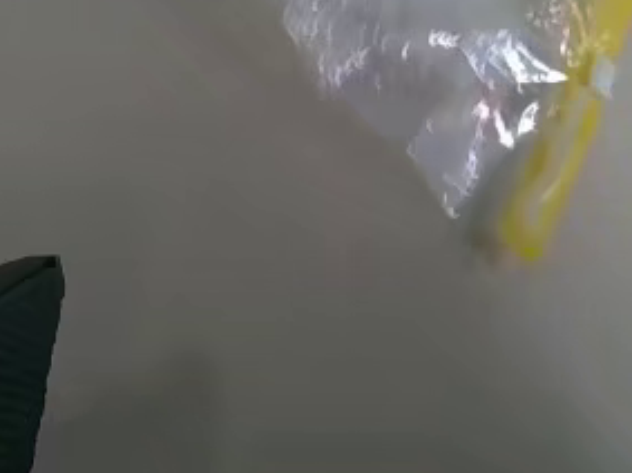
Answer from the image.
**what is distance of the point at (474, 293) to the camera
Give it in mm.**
Looks like 170 mm.

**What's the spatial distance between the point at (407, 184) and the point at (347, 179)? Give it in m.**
It comes to 0.015 m.

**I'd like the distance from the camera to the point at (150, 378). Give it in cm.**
It's roughly 11.7 cm from the lens.

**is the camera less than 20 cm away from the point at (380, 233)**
yes

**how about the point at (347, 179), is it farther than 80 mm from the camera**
yes

